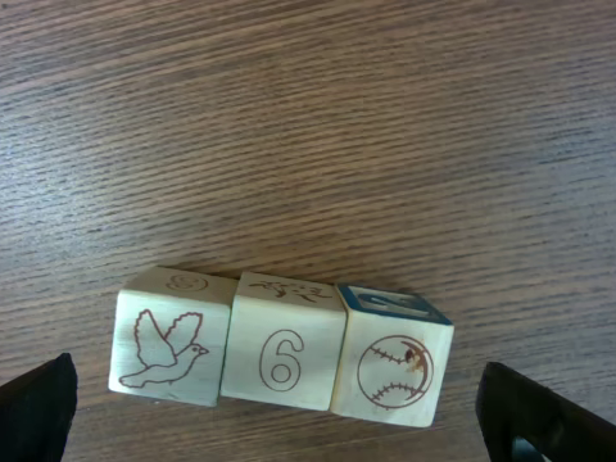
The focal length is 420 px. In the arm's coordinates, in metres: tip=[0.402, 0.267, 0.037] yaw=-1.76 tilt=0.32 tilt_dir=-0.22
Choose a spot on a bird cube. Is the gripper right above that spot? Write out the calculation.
Bird cube: at (173, 306)
Going straight down, the gripper lands at: (276, 353)
Gap right in the picture ≈ -0.027 m
Gap up in the picture ≈ 0.012 m
Picture right, in the arm's axes = (cos(yaw), sin(yaw)) = (cos(-1.76), sin(-1.76)) = (-0.188, -0.982)
Picture up, in the arm's axes = (-sin(yaw), cos(yaw)) = (0.982, -0.188)
Move = gap right × picture right + gap up × picture up = -0.027 × (-0.188, -0.982) + 0.012 × (0.982, -0.188) = (0.017, 0.024) m
Target = tip + move = (0.402, 0.267) + (0.017, 0.024) = (0.419, 0.291) m
Distance to move = √(0.017² + 0.024²) = 0.029 m
Lined up (within 0.02 m)? 0.029 ≥ 0.02, so no
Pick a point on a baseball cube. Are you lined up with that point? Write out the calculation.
Baseball cube: at (399, 331)
Going straight down, the gripper lands at: (276, 353)
Gap right in the picture ≈ 0.032 m
Gap up in the picture ≈ 0.006 m
Picture right, in the arm's axes = (cos(yaw), sin(yaw)) = (cos(-1.76), sin(-1.76)) = (-0.188, -0.982)
Picture up, in the arm's axes = (-sin(yaw), cos(yaw)) = (0.982, -0.188)
Move = gap right × picture right + gap up × picture up = 0.032 × (-0.188, -0.982) + 0.006 × (0.982, -0.188) = (0.000, -0.033) m
Target = tip + move = (0.402, 0.267) + (0.000, -0.033) = (0.402, 0.234) m
Distance to move = √(0.000² + (-0.033)²) = 0.033 m
Lined up (within 0.02 m)? 0.033 ≥ 0.02, so no
